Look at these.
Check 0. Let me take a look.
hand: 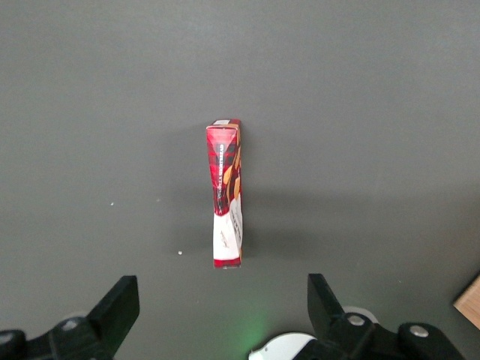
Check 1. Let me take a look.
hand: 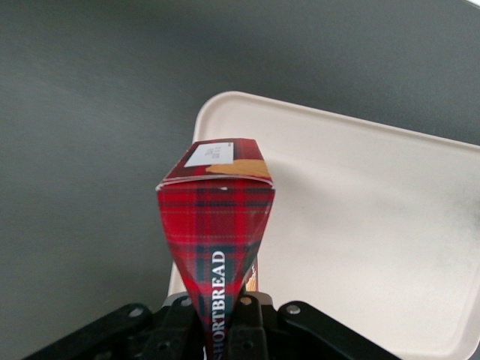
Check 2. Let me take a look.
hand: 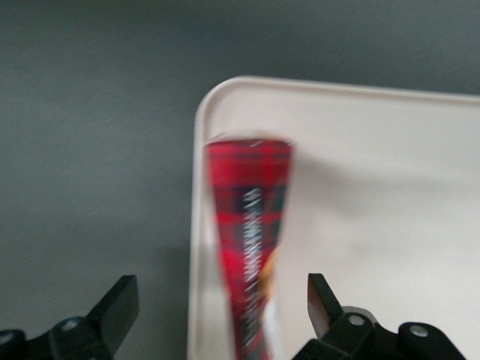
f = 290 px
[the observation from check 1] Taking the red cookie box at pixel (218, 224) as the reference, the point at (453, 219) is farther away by 22.5 centimeters.
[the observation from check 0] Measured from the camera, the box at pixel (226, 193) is 41.8 centimeters away.
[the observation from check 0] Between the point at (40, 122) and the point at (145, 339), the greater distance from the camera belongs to the point at (145, 339).
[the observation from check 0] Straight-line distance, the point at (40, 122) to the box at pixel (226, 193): 33.2 centimeters.
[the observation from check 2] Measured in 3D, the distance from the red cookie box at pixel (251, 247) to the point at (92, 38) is 19.2 centimeters.
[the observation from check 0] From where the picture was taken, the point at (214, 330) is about 60.0 centimeters away.
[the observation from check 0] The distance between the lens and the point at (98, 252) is 54.4 centimeters.
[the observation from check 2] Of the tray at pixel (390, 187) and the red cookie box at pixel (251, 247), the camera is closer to the red cookie box.
